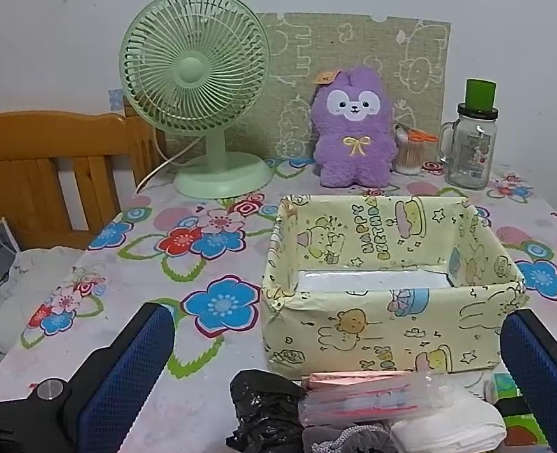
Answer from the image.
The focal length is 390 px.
Is the camera closer to point [350, 328] than to point [320, 134]? Yes or no?
Answer:
yes
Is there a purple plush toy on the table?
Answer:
Yes, a purple plush toy is sitting at the back of the table.
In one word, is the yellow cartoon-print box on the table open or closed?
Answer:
Open
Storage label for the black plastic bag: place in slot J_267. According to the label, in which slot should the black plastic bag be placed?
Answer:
Slot J_267
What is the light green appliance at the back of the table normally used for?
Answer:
It is normally used to circulate air and keep people cool.
